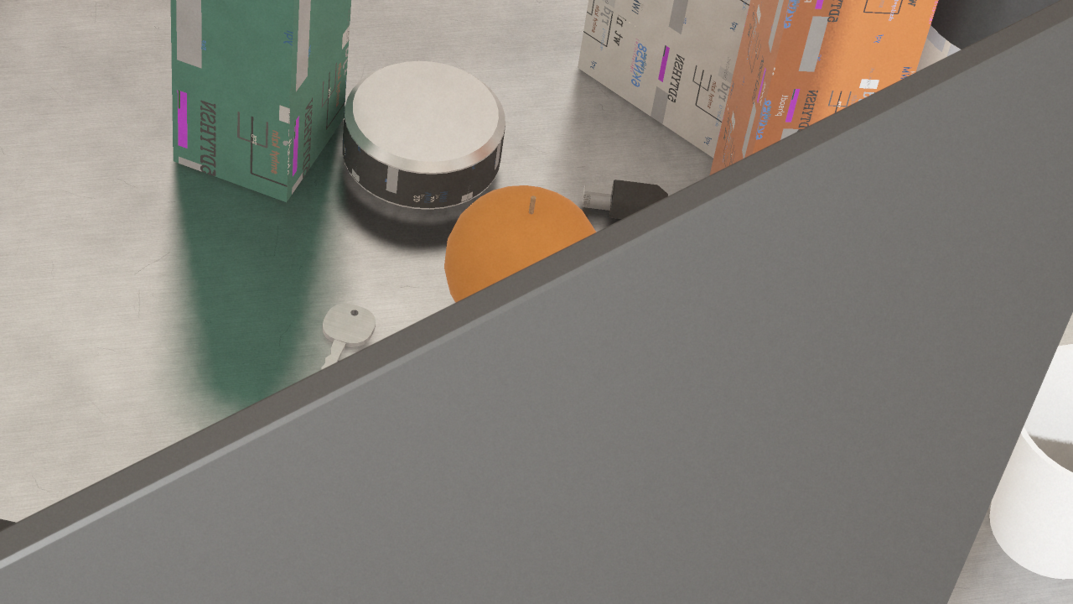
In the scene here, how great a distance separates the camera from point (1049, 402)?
3.458 feet

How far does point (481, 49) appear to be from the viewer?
1259mm

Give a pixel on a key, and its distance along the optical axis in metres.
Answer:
(347, 329), 1.104 metres

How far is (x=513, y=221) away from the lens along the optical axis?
3.515 feet

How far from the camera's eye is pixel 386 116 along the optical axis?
1.163 meters

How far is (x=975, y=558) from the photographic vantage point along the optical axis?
1.055 meters

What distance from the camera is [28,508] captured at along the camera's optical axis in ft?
3.328

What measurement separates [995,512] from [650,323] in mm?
563

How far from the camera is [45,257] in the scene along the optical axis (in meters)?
1.118

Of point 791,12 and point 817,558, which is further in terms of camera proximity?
point 791,12

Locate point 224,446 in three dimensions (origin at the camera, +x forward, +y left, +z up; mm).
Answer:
(453, 64, -29)

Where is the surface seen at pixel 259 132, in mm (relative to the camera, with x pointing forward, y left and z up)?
(1132, 141, 86)

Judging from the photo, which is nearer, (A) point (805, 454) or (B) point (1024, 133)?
(B) point (1024, 133)

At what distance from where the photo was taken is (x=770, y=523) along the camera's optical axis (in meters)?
0.672

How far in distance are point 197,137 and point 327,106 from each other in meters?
0.070

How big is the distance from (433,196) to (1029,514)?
34.6 centimetres

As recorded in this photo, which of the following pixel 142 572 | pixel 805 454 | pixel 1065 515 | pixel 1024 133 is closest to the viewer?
pixel 142 572

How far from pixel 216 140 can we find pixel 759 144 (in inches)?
11.02
